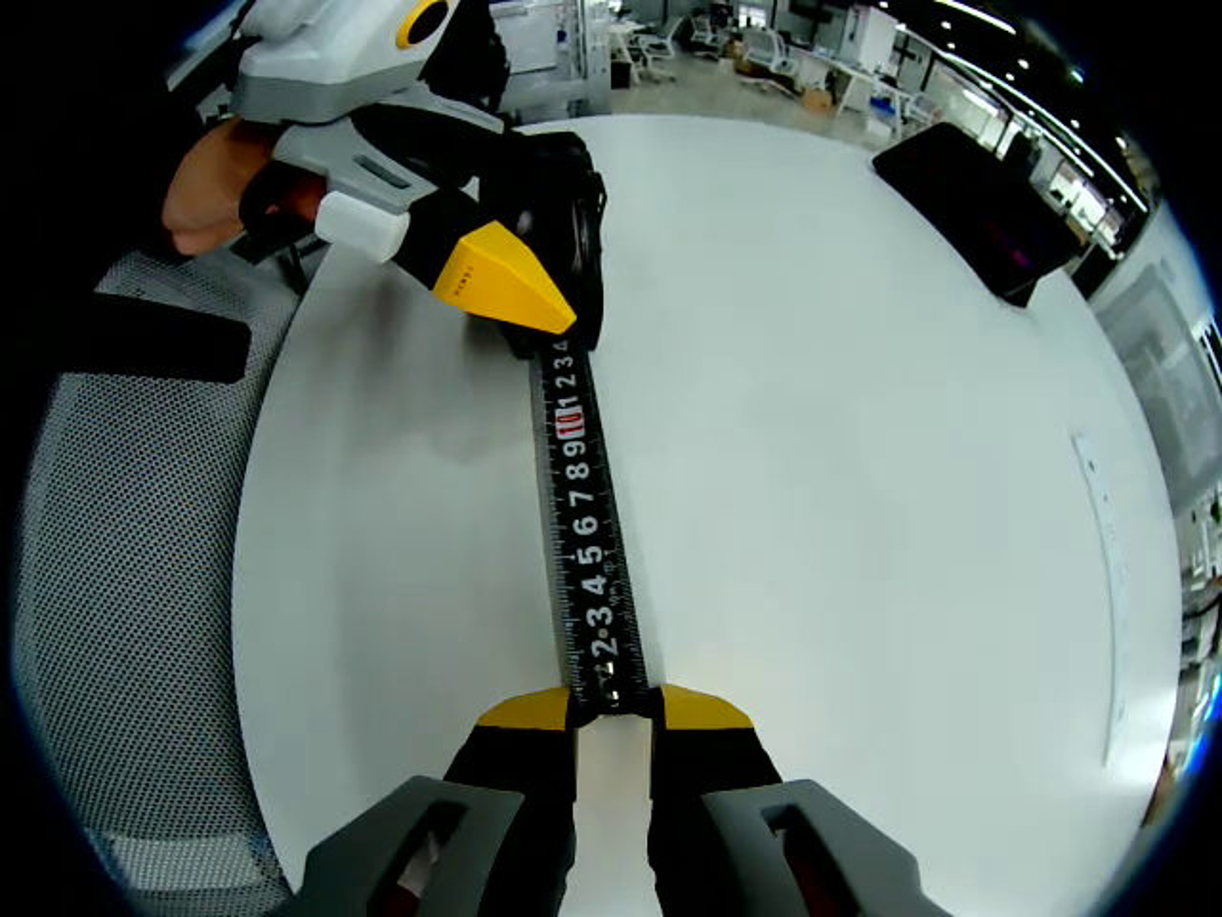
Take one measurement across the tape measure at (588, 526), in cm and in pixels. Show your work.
True size ≈ 2.3 cm
Edge pixels: (547, 534), (618, 522)
Size in the image = √((618 - 547)² + (534 - 522)²) = 72 px
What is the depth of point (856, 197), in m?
0.24
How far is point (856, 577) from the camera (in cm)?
13.9
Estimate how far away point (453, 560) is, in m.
0.14
